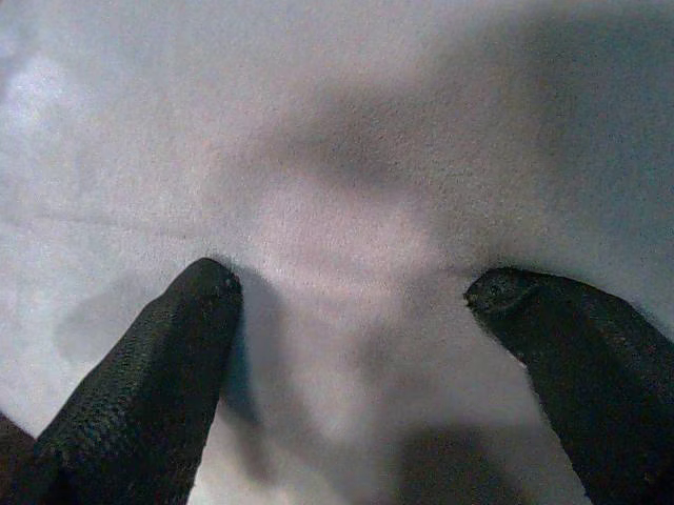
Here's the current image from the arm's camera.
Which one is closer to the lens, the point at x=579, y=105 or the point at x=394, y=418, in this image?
the point at x=579, y=105
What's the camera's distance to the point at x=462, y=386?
10 centimetres
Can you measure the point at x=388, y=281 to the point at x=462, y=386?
3 centimetres
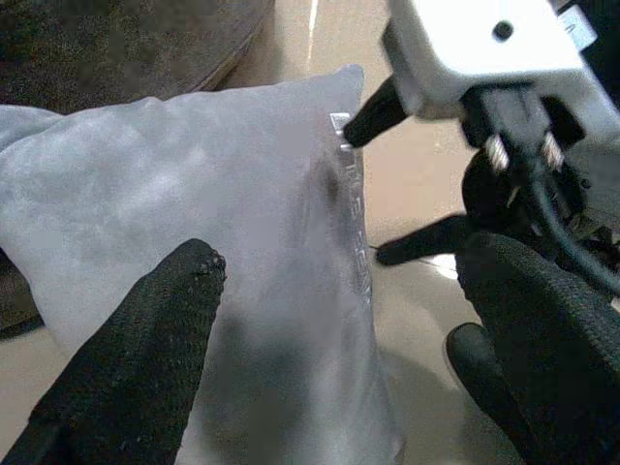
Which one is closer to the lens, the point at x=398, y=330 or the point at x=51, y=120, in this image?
the point at x=51, y=120
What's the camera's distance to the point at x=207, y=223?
23 centimetres
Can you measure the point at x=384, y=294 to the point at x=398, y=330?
5 centimetres
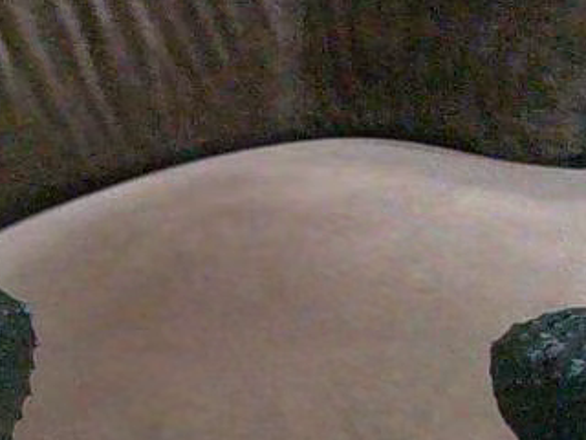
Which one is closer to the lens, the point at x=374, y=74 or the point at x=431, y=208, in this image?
the point at x=431, y=208
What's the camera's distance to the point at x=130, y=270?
51 centimetres
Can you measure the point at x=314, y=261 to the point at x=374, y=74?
24 centimetres
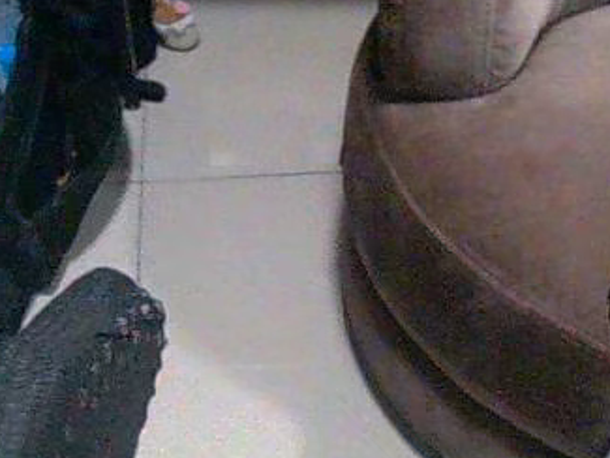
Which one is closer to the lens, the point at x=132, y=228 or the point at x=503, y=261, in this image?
the point at x=503, y=261
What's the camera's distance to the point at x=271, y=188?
115 centimetres
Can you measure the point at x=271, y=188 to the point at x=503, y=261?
61 centimetres
